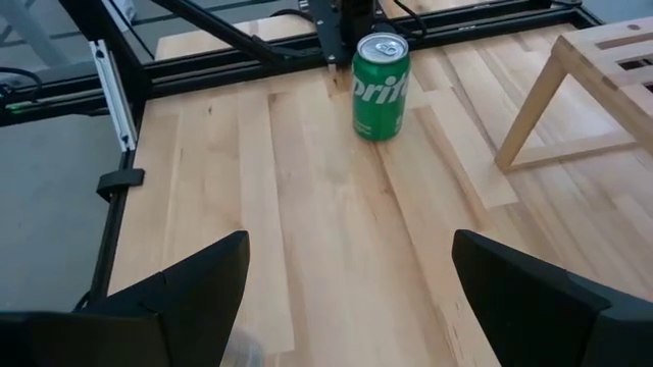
left or right of the gripper, the can lid at (382, 47)? -> Right.
6 inches forward along the gripper axis — would that still leave it short of the can lid at (382, 47)? -> Yes.
Where does the can lid at (382, 47) lie vertically with respect to the gripper's line of approach, according to the wrist camera in inches? -> Up 2.8 inches.
